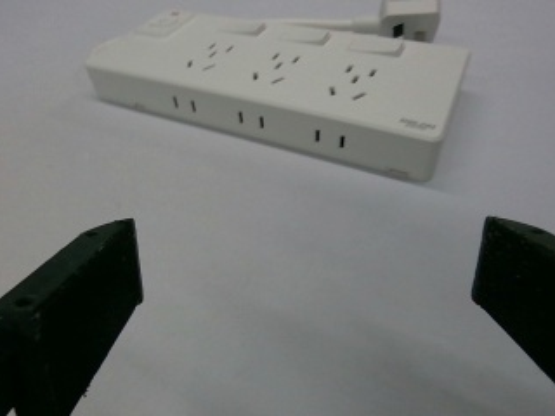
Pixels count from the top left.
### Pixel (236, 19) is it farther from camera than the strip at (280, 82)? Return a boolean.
true

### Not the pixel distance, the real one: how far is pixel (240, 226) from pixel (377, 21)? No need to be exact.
About 17 cm, straight-line.

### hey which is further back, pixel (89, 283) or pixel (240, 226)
Pixel (240, 226) is deeper.

